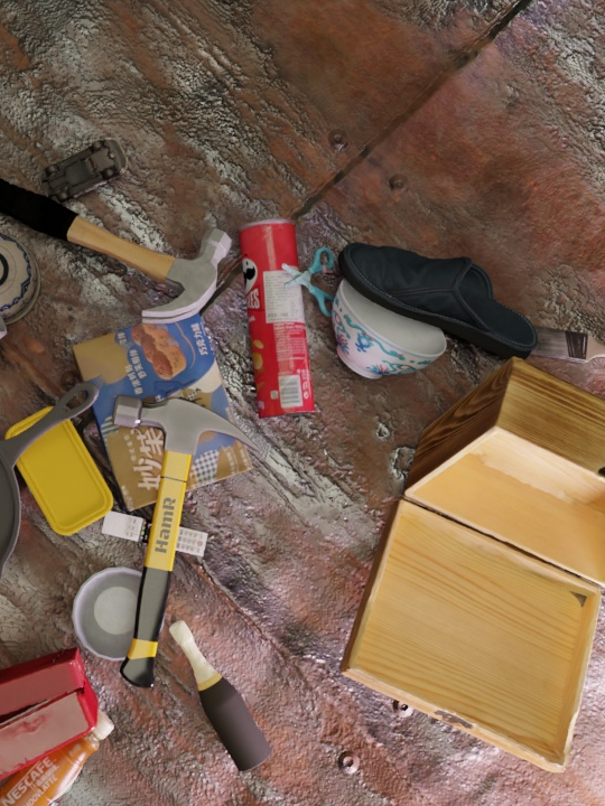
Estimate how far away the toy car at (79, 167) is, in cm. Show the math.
Edge pixels: (44, 191), (123, 151)
True size parallel to the image plane ~ 10.7 cm
Size in the image = sqrt((123 - 44)**2 + (191 - 151)**2) = 89 px
Focal length ~ 1030 px
Depth = focal length * true size / size in the image = 1030 * 10.7 / 89 = 123.8 cm
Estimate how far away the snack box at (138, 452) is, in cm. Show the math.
Edge pixels: (135, 324), (190, 490)
True size parallel to the image plane ~ 20.5 cm
Size in the image = sqrt((190 - 135)**2 + (490 - 324)**2) = 175 px
Depth = focal length * true size / size in the image = 1030 * 20.5 / 175 = 120.7 cm
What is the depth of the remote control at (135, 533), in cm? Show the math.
Edge pixels: (103, 521), (205, 545)
True size parallel to the image plane ~ 12.5 cm
Size in the image = sqrt((205 - 103)**2 + (545 - 521)**2) = 105 px
Depth = focal length * true size / size in the image = 1030 * 12.5 / 105 = 122.6 cm
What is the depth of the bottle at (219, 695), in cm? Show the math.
Edge pixels: (175, 621), (258, 766)
True size parallel to the image plane ~ 19.3 cm
Size in the image = sqrt((258 - 175)**2 + (766 - 621)**2) = 167 px
Depth = focal length * true size / size in the image = 1030 * 19.3 / 167 = 119.0 cm
